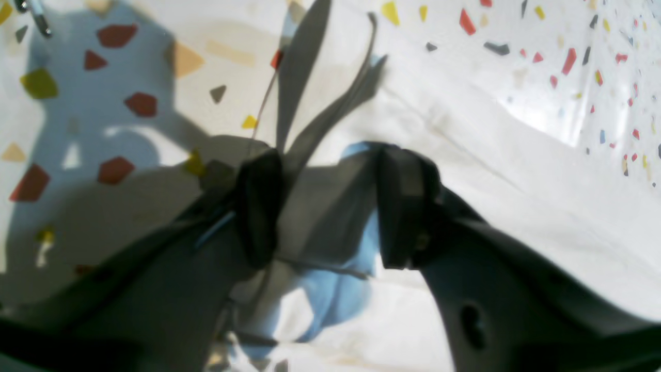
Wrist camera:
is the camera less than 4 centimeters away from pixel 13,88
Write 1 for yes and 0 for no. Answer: 0
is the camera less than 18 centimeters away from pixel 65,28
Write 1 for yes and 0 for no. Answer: 1
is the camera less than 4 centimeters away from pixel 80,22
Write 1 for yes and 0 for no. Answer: 0
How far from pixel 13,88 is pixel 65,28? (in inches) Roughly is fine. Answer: 1 inch.
